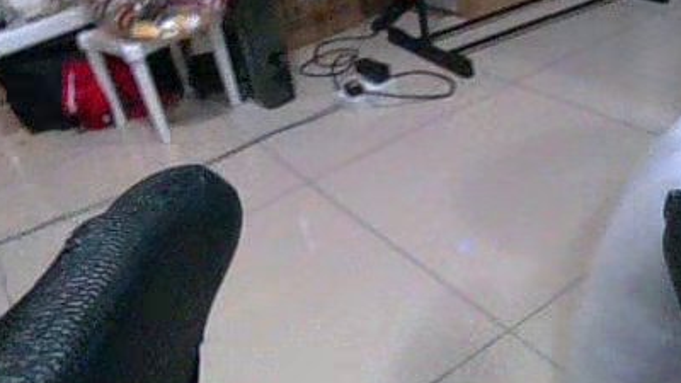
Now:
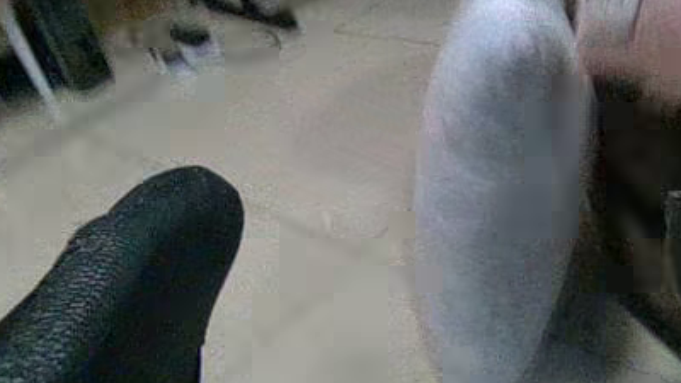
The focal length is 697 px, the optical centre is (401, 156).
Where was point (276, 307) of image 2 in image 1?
[423, 368]
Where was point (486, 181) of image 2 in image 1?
[662, 331]
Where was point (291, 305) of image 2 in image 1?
[438, 370]
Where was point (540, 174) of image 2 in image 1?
out of view
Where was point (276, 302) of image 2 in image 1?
[423, 362]
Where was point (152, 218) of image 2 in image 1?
on the gripper
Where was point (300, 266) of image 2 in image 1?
[450, 331]
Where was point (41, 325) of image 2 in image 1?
on the gripper
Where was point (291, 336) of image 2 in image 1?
out of view
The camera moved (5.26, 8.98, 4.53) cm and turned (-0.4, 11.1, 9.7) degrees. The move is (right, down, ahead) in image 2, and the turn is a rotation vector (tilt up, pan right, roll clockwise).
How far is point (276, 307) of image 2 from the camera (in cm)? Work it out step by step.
Same point in image 1: (423, 368)
Lens distortion: small
Corrected for the turn = (423, 368) rotated by (0.4, -11.1, -9.7) degrees = (323, 369)
Shift in y = 369 - 307 = 62 px
Pixels from centre = 369 - 156 = 213 px
Depth = (focal length * move down - pixels from centre * move ahead) / shift = (697 * 8.98 - 213 * 4.53) / 62 = (6259.06 - 964.89) / 62 = 5294.17 / 62 = 85.4 cm
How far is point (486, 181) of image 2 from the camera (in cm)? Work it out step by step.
Same point in image 1: (662, 331)
Lens distortion: small
Corrected for the turn = (662, 331) rotated by (0.4, -11.1, -9.7) degrees = (540, 284)
Shift in y = 284 - 181 = 103 px
Pixels from centre = 284 - 156 = 128 px
Depth = (focal length * move down - pixels from centre * move ahead) / shift = (697 * 8.98 - 128 * 4.53) / 103 = (6259.06 - 579.84) / 103 = 5679.22 / 103 = 55.1 cm
